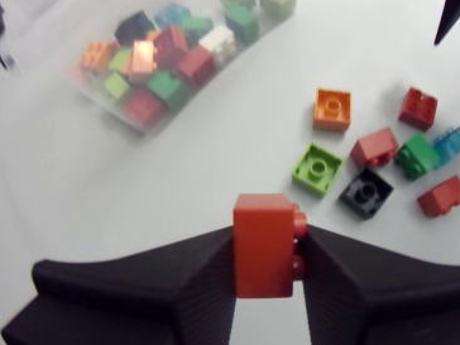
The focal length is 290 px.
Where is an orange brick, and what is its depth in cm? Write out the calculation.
Position in the image: (330, 116)
Edges: (314, 107), (349, 112)
Span in the image = sqrt((349 - 314)**2 + (112 - 107)**2) = 35 px
True span ~ 3.2 cm
Distance from the camera = focal length * true span / span in the image = 290 * 3.2 / 35 = 26.5 cm
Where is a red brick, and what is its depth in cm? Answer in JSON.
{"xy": [417, 110], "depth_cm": 24.0}
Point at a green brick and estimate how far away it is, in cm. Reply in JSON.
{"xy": [417, 158], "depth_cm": 21.1}
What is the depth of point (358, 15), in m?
0.31
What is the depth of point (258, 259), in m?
0.10
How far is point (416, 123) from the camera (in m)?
0.24
